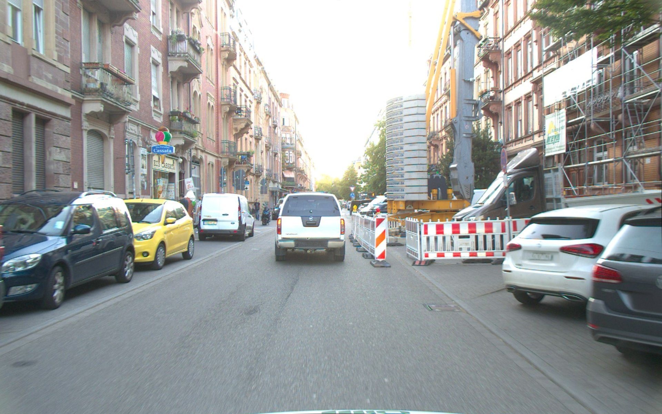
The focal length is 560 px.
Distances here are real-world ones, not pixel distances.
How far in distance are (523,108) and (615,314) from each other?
32794 mm

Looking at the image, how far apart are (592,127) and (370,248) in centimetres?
1323

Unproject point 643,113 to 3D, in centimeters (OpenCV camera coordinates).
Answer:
(1180, -331, 2136)

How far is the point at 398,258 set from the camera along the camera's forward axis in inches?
628

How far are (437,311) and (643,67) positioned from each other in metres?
18.2

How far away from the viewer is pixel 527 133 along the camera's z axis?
35192 millimetres

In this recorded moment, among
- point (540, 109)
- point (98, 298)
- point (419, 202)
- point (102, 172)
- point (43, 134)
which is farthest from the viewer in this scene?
point (540, 109)

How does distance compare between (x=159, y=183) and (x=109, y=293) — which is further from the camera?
(x=159, y=183)

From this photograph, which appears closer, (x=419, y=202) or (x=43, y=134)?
(x=43, y=134)

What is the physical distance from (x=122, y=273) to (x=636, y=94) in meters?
18.8

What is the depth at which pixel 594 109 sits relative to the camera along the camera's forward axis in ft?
85.7

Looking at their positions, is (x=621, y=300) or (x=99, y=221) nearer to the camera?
(x=621, y=300)

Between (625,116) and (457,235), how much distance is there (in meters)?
10.0

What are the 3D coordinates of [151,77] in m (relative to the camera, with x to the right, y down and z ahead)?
(-7.92, -5.17, 23.89)

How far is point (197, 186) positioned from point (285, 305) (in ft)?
82.7

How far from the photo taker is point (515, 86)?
122ft

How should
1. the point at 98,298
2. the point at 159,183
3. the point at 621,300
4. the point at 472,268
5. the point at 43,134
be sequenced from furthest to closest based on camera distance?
the point at 159,183
the point at 43,134
the point at 472,268
the point at 98,298
the point at 621,300

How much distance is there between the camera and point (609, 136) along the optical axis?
78.7ft

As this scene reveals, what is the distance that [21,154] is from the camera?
1387 centimetres

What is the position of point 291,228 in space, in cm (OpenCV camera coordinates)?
(-111, 59, 1375)

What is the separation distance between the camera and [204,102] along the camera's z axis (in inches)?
1326

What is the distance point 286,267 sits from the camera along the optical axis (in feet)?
43.9

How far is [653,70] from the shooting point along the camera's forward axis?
21.3m
